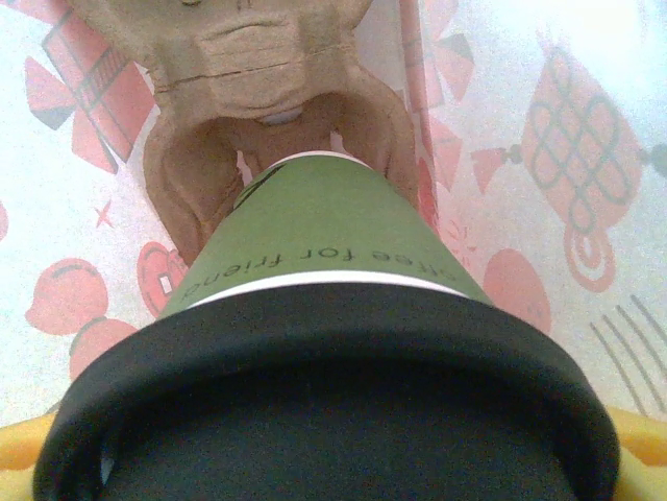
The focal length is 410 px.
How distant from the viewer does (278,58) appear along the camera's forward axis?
139 mm

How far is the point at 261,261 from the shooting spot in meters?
0.067

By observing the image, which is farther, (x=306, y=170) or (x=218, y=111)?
(x=218, y=111)

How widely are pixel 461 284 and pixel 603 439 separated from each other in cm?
3.1

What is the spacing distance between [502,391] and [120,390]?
53 mm

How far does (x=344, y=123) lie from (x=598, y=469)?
135 millimetres

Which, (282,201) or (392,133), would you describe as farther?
(392,133)

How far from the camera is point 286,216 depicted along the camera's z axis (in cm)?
8.3

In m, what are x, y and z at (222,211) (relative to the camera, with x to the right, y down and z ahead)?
(-0.048, -0.019, 0.177)

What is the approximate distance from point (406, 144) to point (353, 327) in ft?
0.399

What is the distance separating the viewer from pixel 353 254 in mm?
65

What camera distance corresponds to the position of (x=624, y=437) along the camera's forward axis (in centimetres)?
6.7

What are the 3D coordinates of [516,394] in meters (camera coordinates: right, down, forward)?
(0.027, 0.021, 0.061)

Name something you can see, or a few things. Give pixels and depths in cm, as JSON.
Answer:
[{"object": "takeout coffee", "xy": [323, 235], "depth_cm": 7.2}, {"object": "cardboard holder", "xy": [188, 177], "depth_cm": 16.5}]

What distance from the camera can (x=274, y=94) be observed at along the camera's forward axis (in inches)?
5.65

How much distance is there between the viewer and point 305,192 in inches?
3.74

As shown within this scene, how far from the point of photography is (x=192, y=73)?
14.0 centimetres
